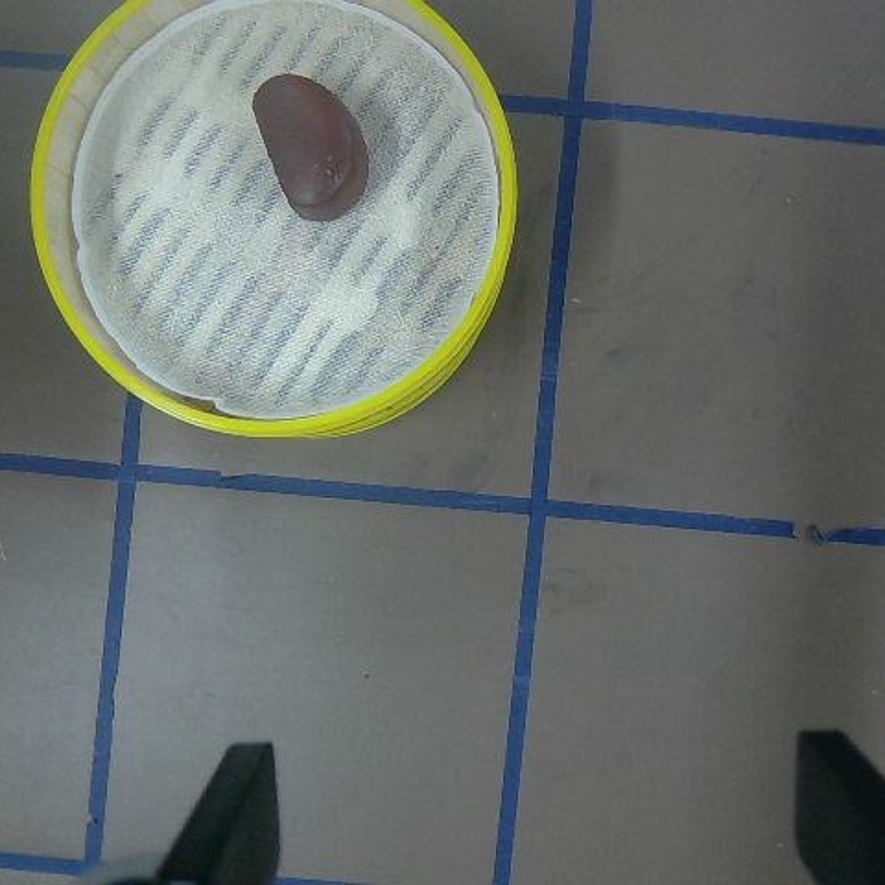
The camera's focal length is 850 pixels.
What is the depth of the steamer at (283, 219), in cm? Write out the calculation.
Physical size ≈ 21.9 cm
Opposite edges: (32, 219), (515, 219)
Size in the image = 515 - 32 = 483 px
Depth = focal length × physical size / size in the image = 850 × 21.9 / 483 = 38.5 cm
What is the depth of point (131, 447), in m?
0.502
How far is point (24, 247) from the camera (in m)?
0.501
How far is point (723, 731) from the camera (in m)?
0.507
